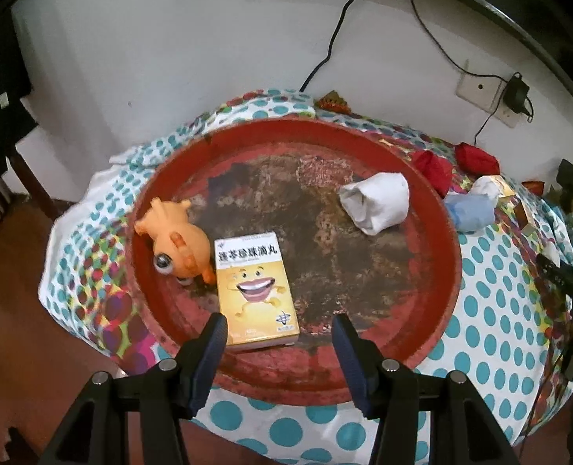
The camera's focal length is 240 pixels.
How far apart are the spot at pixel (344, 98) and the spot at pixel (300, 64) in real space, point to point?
10.5 centimetres
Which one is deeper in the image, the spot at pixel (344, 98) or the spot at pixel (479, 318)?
the spot at pixel (344, 98)
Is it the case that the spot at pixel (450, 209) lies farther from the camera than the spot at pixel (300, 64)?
no
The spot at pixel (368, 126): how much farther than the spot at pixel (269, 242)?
19.7 centimetres
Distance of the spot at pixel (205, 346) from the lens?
8.1 centimetres
